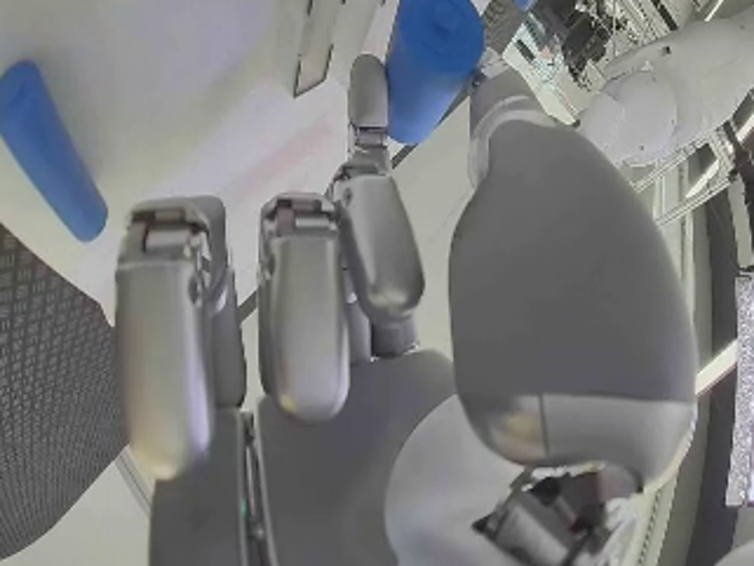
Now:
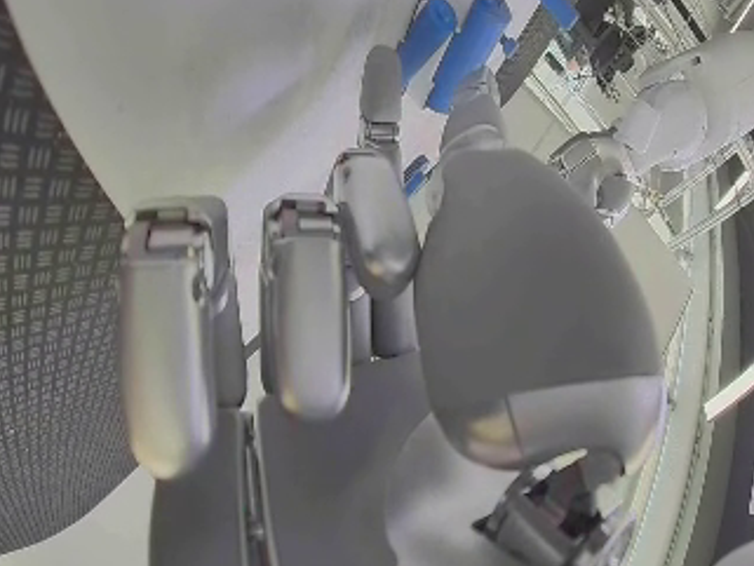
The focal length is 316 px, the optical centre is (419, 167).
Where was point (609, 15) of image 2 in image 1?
[581, 4]
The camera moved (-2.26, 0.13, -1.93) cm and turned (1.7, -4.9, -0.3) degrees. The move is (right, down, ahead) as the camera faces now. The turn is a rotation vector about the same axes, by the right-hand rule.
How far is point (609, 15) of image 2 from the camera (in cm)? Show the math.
In image 1: (581, 4)
Lens distortion: too large to triangulate
Estimated depth ~ 160.5 cm
